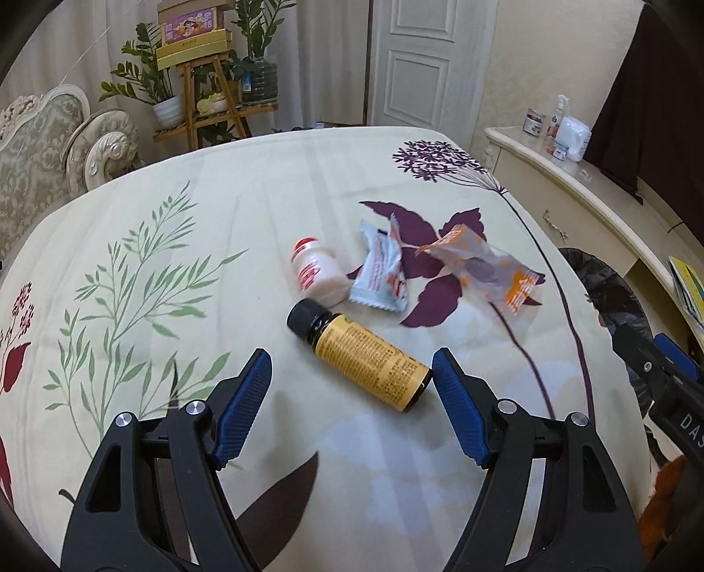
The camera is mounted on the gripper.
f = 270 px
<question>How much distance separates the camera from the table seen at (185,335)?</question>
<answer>Approximately 5.4 inches.</answer>
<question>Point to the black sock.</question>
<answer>I'd need a view that shows the black sock, and this one doesn't.</answer>
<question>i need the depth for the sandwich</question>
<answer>I don't see a sandwich.</answer>
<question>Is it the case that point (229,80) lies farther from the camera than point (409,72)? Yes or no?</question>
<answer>no</answer>
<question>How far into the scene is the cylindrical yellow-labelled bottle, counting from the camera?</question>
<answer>The cylindrical yellow-labelled bottle sits about 4.4 inches away.</answer>
